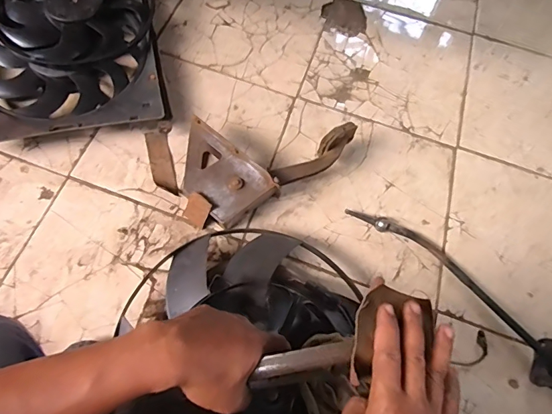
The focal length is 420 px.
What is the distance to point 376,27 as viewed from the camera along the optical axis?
3.777ft

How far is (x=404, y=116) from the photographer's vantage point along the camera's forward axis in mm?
1044

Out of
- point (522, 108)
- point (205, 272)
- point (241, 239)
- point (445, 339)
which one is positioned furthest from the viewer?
point (522, 108)

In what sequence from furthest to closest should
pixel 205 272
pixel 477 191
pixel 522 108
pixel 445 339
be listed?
1. pixel 522 108
2. pixel 477 191
3. pixel 205 272
4. pixel 445 339

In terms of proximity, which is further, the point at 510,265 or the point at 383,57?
the point at 383,57

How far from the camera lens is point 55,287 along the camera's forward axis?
0.755 m

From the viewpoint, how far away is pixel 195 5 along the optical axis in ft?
3.559

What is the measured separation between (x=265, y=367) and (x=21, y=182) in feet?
2.293

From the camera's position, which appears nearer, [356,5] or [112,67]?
[112,67]

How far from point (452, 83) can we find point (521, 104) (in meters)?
0.174

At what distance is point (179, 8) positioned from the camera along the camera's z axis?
1071mm

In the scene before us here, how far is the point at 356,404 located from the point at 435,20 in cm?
111.6

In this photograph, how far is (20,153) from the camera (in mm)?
840

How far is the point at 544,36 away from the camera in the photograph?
119.6cm

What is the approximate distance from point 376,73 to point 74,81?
0.740 metres

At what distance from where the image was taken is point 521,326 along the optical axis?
2.936 feet

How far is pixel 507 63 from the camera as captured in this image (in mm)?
1135

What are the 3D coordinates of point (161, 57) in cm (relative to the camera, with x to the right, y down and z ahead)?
(-28.5, -37.2, 99.3)

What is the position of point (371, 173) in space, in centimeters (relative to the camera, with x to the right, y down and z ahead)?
(21.3, -8.0, 97.0)

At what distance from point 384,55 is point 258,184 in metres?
0.555

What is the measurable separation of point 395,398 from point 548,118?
3.278ft

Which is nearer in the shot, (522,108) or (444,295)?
(444,295)

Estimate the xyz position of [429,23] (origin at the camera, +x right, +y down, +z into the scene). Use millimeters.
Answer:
(423, -512, 1169)
